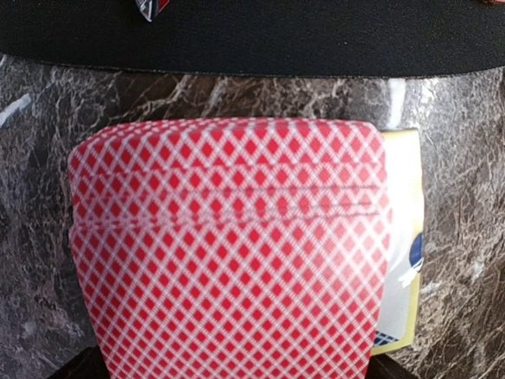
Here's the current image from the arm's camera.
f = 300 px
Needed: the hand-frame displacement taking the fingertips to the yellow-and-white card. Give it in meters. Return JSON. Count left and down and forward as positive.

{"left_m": -0.044, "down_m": -0.048, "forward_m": -0.007}

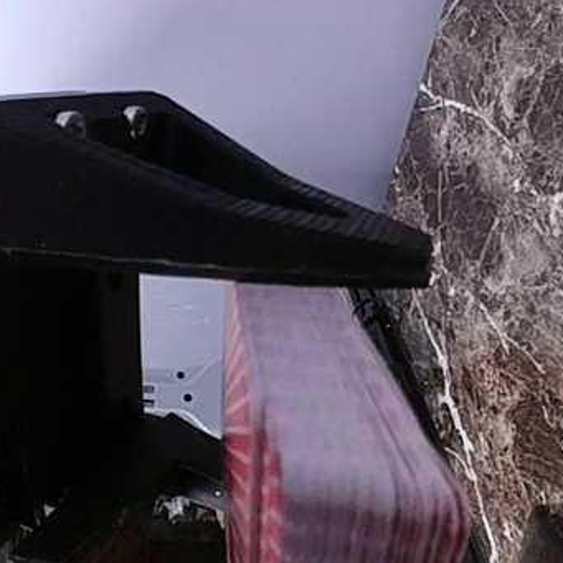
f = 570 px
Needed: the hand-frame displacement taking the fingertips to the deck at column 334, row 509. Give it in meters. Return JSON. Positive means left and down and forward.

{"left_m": 0.000, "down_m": -0.051, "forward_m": -0.033}

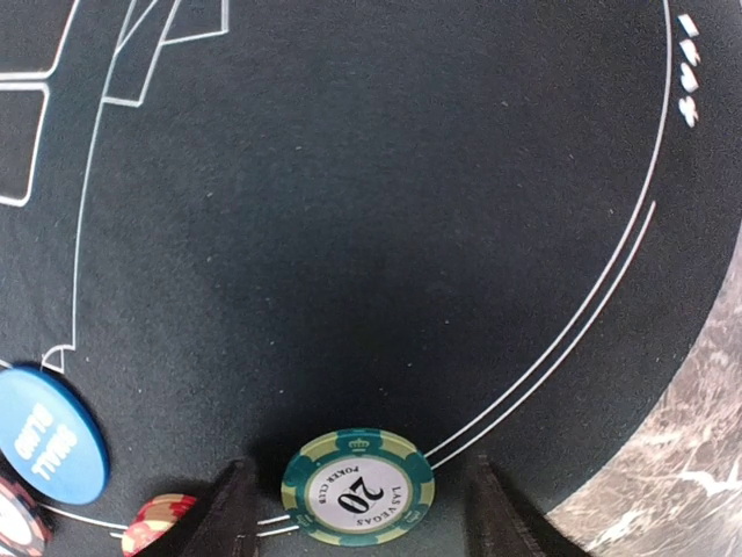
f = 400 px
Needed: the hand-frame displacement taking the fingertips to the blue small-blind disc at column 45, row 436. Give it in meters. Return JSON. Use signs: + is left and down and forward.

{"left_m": 0.095, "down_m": -0.007, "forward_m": -0.004}

